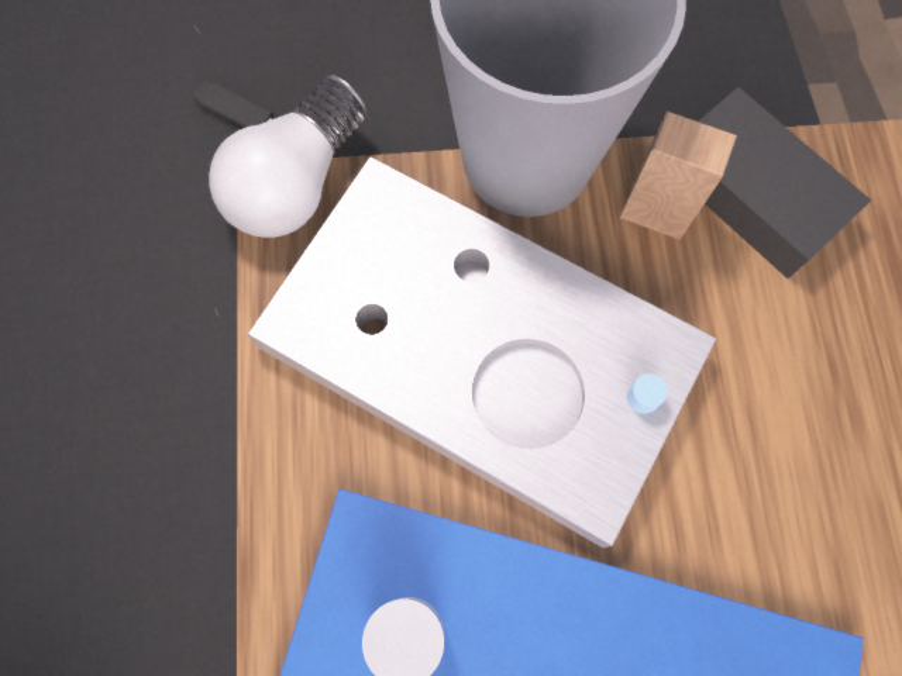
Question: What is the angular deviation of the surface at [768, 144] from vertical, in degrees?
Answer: 90

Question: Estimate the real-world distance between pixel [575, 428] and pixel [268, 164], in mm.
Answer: 167

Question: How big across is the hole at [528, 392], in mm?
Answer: 47

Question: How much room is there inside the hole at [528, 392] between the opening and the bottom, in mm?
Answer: 7

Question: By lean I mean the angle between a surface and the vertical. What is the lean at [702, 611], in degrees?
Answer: 90

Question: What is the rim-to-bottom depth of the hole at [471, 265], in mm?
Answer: 15

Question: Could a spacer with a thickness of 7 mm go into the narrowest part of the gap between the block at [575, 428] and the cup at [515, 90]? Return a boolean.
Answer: True

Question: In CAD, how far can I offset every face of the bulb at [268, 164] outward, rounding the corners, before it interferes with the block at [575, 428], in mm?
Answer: 7

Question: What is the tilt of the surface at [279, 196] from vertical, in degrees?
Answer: 41

